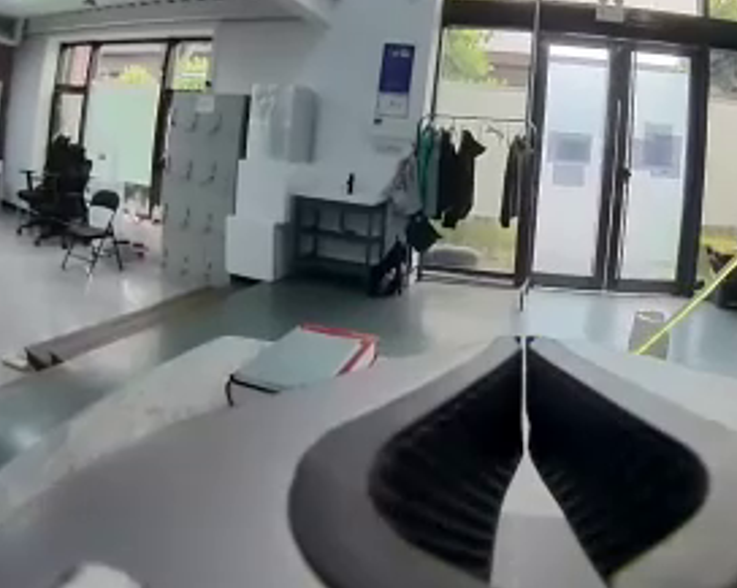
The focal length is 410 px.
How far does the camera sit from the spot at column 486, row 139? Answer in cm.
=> The camera is 322.2 centimetres from the spot at column 486, row 139.
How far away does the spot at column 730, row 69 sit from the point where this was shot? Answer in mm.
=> Roughly 2289 millimetres.
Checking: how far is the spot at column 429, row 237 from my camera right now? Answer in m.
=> Around 3.467 metres.
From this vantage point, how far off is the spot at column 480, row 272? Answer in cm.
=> Depth: 377.7 centimetres.
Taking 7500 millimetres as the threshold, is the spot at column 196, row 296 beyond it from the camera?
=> no
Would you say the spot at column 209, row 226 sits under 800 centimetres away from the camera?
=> yes
